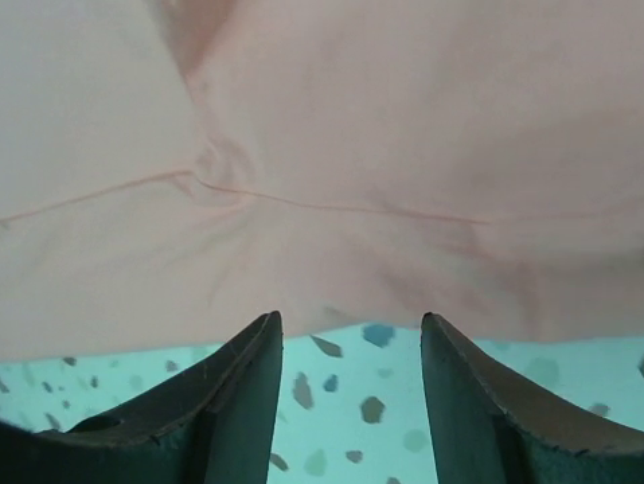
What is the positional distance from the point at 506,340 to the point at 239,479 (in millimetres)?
149

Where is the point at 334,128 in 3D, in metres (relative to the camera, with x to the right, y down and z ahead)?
(0.005, -0.049, 0.232)

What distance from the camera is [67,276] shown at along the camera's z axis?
348 mm

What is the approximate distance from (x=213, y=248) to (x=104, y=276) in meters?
0.09

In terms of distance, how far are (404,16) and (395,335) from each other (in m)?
0.13

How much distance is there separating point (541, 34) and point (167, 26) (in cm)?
17.5

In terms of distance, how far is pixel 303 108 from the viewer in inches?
9.33

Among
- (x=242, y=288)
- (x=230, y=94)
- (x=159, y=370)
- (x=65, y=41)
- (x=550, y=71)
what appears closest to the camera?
(x=550, y=71)

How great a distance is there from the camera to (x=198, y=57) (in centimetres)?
25.9

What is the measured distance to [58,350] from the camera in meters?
0.37

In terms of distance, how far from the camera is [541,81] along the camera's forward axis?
0.19m

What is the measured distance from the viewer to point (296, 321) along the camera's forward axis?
0.870ft

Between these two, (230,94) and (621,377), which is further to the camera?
(230,94)

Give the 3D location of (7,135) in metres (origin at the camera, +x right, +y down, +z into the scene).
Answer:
(-0.198, -0.067, 0.346)

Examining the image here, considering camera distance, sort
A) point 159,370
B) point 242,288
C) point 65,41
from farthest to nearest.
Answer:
point 159,370, point 65,41, point 242,288

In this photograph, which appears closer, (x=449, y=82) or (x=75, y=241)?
(x=449, y=82)

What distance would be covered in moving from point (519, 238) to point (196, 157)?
0.16 meters

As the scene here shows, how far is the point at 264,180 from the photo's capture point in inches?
10.06

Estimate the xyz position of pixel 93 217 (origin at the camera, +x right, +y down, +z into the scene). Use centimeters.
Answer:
(-13.5, -1.5, 32.3)

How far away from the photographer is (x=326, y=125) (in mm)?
233

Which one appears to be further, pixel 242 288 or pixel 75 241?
pixel 75 241

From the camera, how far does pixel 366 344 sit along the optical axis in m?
0.25

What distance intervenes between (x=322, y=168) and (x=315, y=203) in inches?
0.65
